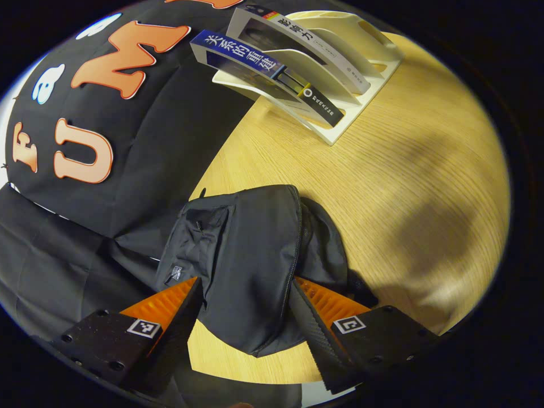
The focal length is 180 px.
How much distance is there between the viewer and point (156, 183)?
652 millimetres

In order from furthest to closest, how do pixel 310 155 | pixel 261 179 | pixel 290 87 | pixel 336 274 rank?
pixel 261 179
pixel 310 155
pixel 290 87
pixel 336 274

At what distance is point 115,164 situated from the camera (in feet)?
1.638

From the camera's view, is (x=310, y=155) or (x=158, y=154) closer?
(x=310, y=155)

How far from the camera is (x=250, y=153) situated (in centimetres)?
45.2

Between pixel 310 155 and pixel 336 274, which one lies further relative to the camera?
pixel 310 155

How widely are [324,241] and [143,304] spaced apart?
0.171m

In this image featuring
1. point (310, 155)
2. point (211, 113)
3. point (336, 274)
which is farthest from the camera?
point (211, 113)

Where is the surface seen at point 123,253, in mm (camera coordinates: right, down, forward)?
(-809, 320, 723)

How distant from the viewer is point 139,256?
2.584 feet

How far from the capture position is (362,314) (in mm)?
72

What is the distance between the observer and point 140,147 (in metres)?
0.507

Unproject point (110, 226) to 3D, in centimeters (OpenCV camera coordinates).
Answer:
(-89.6, 14.6, 70.9)

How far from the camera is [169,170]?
63.6cm

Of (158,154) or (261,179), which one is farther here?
(158,154)

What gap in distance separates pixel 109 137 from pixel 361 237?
77.8cm

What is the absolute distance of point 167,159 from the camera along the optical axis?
1.958 ft

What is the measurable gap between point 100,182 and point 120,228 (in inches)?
14.89

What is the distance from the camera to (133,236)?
0.817 m

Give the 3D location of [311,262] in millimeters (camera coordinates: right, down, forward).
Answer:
(41, 63, 165)

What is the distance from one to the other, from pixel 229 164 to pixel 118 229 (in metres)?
0.818

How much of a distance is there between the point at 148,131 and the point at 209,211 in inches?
17.02

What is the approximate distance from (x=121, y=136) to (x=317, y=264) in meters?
0.718
